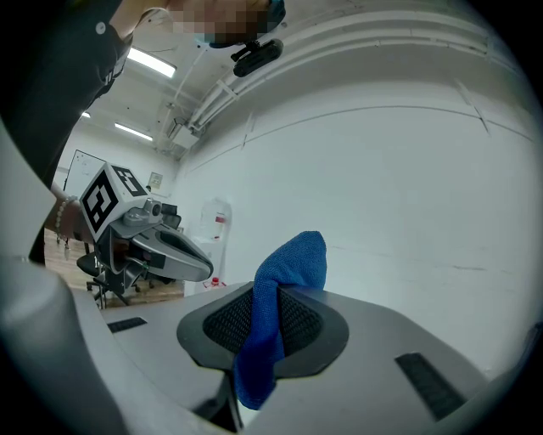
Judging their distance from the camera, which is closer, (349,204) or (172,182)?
(349,204)

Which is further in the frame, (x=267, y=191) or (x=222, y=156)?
(x=222, y=156)

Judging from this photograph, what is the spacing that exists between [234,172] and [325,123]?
110.2 centimetres

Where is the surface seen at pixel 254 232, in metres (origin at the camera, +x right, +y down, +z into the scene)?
(-0.143, 0.136, 1.103)

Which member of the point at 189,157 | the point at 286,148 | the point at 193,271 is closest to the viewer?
the point at 193,271

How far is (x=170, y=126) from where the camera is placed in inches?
82.14

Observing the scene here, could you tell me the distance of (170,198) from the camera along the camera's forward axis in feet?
12.206

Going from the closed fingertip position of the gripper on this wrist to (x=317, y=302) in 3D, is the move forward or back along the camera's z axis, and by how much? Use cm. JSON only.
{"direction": "back", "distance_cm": 3.6}

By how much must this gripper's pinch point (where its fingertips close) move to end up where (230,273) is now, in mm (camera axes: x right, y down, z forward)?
(-403, 519, 1088)

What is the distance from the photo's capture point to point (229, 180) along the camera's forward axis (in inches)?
59.92

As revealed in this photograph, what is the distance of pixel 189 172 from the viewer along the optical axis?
272.4cm

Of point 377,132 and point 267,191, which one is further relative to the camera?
point 267,191

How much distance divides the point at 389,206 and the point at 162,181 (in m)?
5.501

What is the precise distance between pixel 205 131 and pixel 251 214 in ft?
9.340

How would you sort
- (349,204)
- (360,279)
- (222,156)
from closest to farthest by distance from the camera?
1. (360,279)
2. (349,204)
3. (222,156)

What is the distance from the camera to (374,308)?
6.3cm

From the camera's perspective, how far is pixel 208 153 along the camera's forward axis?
2.231 metres

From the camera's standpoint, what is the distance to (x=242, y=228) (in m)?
1.212

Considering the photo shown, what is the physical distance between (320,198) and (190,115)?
314.0 cm

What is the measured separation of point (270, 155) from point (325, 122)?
575 mm

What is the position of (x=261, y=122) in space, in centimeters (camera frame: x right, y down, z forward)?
(-12.1, -117.8, 140.3)

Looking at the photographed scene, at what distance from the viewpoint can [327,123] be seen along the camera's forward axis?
2.831ft

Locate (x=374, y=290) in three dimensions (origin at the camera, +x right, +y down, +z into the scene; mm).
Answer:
(546, 389, 518)

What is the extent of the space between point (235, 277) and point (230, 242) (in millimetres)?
352

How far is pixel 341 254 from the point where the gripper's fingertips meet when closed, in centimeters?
71.8

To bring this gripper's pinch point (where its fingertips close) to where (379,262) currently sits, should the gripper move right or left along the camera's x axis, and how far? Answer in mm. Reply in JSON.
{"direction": "right", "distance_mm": 575}

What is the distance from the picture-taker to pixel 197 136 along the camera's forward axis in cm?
239.3
